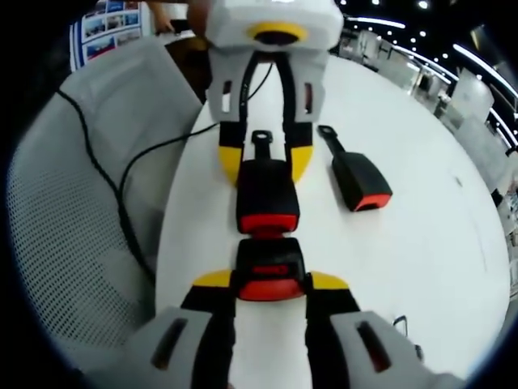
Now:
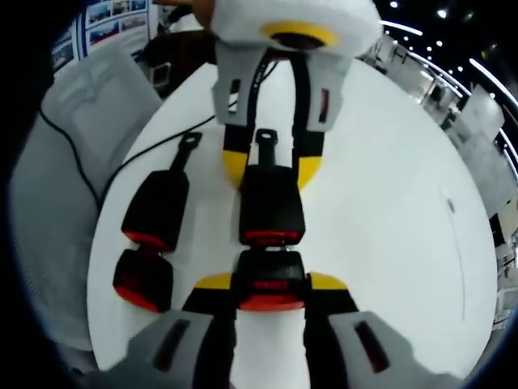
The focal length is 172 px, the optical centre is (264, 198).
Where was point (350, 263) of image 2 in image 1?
[411, 223]
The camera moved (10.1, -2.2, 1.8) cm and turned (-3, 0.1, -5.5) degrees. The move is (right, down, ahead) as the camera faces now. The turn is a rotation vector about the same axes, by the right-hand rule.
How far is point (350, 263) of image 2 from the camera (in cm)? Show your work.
Same point in image 1: (411, 223)
Lens distortion: too large to triangulate
Estimated depth ≈ 14.1 cm
